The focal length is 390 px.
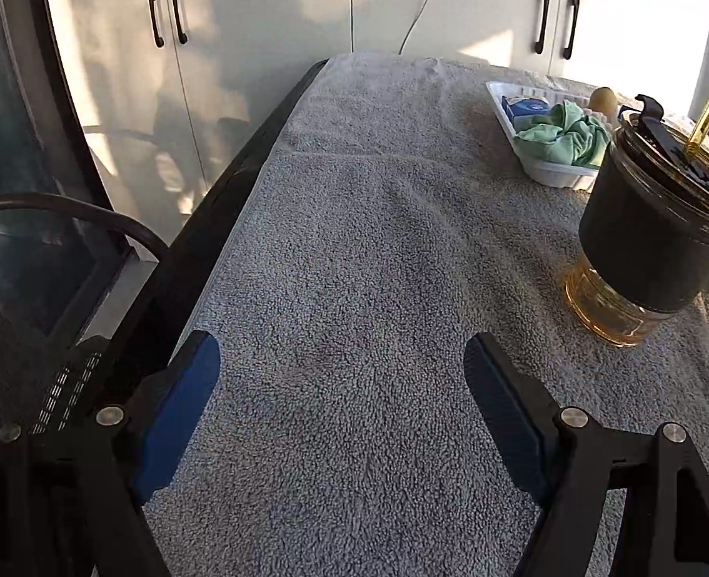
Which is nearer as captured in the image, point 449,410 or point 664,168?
point 664,168

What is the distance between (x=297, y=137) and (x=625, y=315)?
0.31 m

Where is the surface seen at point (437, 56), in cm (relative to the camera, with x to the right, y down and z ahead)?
(15.9, -42.0, 60.7)

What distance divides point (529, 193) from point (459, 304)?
0.14 m

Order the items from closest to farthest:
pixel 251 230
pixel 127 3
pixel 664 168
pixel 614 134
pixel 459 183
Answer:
pixel 664 168
pixel 614 134
pixel 251 230
pixel 459 183
pixel 127 3

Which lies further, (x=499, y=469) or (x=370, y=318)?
(x=370, y=318)

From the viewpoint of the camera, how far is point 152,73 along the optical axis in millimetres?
685

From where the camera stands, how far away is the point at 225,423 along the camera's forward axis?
169 mm

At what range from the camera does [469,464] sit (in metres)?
0.15

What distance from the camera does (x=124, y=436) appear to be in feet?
0.22

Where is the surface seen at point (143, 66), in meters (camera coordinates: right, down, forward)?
(-0.480, -0.487, 0.671)

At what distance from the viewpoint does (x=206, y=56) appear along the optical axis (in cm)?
64.9

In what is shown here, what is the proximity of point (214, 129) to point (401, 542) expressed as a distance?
2.863 ft

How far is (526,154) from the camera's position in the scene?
265 mm

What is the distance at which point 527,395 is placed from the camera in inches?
3.30

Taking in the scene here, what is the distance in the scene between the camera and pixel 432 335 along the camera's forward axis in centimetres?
20.1

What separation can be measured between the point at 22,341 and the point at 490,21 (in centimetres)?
94.9

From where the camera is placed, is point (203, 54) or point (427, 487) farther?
point (203, 54)

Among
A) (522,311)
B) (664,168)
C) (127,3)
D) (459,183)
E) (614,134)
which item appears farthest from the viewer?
(127,3)

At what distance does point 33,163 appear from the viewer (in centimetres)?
74.6

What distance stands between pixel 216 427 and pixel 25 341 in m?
0.51

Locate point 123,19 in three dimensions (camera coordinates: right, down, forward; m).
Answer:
(-0.509, -0.571, 0.577)

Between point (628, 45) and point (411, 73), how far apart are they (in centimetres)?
48.6
